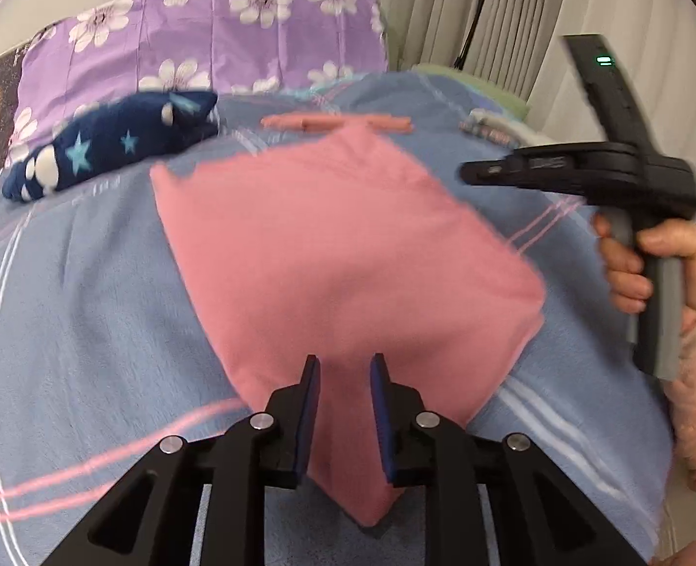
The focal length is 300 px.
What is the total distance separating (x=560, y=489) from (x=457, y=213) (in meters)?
0.204

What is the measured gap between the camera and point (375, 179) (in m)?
0.238

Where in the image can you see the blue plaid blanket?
(80,311)

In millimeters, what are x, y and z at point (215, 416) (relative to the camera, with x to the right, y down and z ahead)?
(-57, 57, 112)

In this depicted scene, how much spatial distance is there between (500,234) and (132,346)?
28.5cm

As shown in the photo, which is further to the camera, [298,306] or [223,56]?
[223,56]

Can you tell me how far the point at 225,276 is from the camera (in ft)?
0.499

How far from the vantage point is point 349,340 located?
0.140 metres

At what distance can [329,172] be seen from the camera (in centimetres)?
23.9

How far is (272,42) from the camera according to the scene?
2.535 ft

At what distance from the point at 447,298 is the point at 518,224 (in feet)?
0.528

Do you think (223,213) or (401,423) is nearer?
(401,423)

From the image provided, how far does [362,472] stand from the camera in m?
0.103

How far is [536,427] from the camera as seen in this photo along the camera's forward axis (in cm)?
12.4

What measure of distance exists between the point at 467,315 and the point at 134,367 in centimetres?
17.8

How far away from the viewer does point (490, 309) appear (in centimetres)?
16.4

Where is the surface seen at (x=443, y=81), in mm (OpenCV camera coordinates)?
(285, -602, 723)

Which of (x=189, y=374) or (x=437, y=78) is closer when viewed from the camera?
(x=189, y=374)
